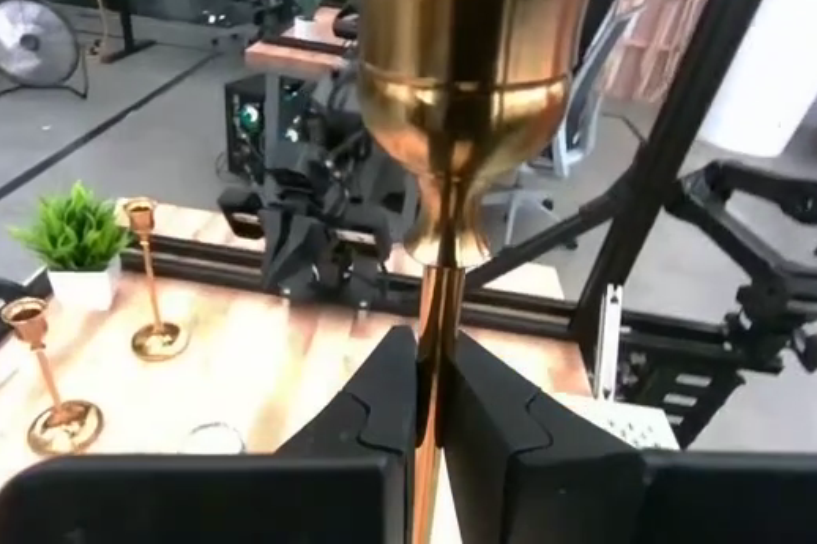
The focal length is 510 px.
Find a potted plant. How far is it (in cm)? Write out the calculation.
Location: (78, 238)
Endpoints: (47, 197), (114, 294)
Size in pixels = √((114 - 47)² + (294 - 197)²) = 118 px
Real size ≈ 14.8 cm
Depth = focal length × real size / size in pixels = 510 × 14.8 / 118 = 64.0 cm
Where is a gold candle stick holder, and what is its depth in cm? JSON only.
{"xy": [67, 426], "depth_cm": 53.4}
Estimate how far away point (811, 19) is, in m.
3.452
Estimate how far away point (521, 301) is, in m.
0.803
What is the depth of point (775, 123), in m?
3.858
